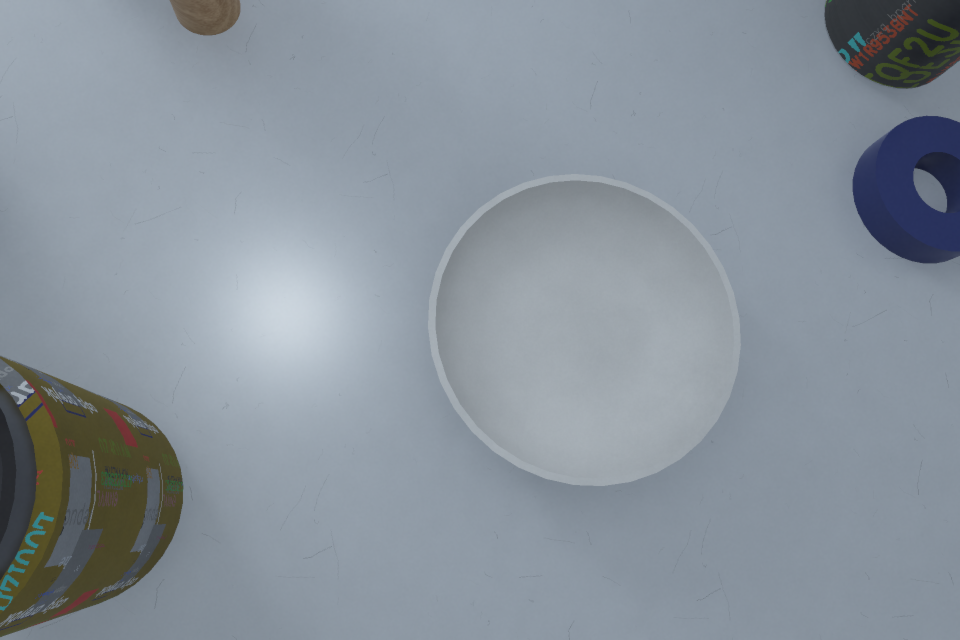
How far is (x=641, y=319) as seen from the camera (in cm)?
35.6

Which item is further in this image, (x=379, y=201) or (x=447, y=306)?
(x=379, y=201)

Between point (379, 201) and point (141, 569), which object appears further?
point (379, 201)

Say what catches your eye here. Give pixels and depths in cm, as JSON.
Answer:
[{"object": "bowl", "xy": [584, 330], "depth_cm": 35.1}]

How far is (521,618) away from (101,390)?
0.654 feet

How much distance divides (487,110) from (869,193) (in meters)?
0.190

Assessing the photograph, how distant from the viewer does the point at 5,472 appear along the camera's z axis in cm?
17.5

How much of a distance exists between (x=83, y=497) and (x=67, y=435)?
18mm

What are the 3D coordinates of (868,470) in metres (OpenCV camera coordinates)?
(0.179, 0.069, 0.357)

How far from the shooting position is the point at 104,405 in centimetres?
25.9

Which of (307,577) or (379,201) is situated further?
(379,201)

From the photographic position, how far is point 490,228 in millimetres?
340

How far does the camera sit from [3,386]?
19.4 centimetres

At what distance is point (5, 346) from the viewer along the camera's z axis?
1.059 feet

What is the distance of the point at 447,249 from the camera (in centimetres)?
32.5

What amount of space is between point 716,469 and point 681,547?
38mm

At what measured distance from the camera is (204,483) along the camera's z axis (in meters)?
0.320

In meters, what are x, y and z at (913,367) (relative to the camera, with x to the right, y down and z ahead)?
(0.208, 0.023, 0.372)
